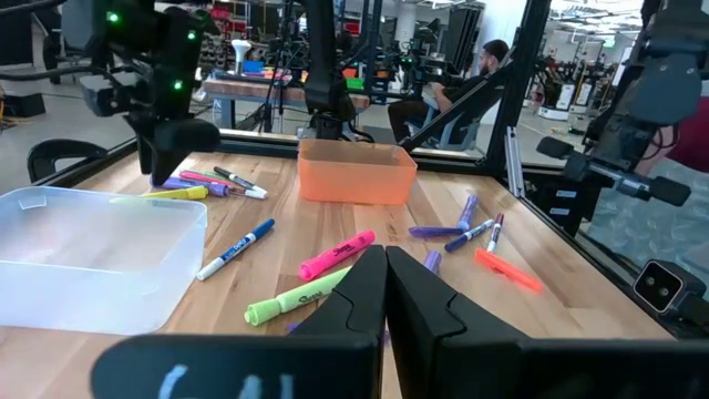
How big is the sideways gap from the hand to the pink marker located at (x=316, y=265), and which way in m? Approximately 0.054 meters left.
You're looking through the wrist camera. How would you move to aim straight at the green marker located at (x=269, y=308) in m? 0.088 meters left and 0.140 meters down.
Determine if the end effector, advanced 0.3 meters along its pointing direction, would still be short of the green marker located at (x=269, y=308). No
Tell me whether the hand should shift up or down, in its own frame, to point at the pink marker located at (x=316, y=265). It's down in the gripper's frame.
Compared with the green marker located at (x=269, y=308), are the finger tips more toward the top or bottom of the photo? The finger tips are closer to the top edge than the green marker located at (x=269, y=308).
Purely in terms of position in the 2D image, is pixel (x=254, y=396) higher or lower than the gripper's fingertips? Pixel (x=254, y=396) is lower in the 2D image.
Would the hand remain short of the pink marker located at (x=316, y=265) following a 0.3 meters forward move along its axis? No
